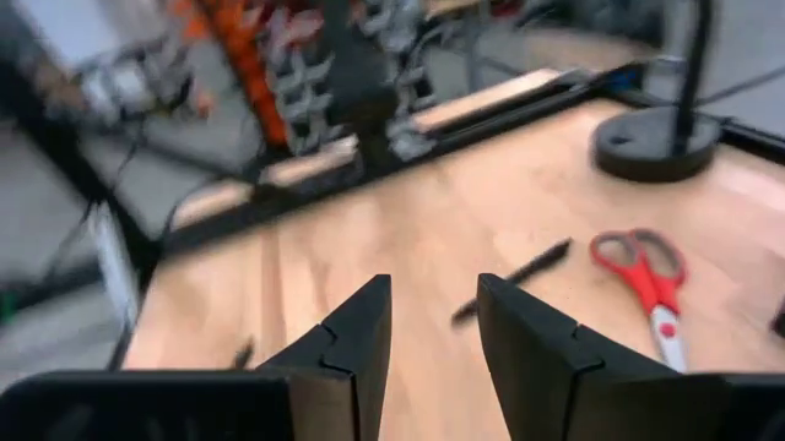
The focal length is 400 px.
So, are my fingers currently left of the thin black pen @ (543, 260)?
yes
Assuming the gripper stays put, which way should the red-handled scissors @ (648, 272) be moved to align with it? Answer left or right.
left
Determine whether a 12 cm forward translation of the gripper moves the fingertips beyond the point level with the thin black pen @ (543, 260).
no
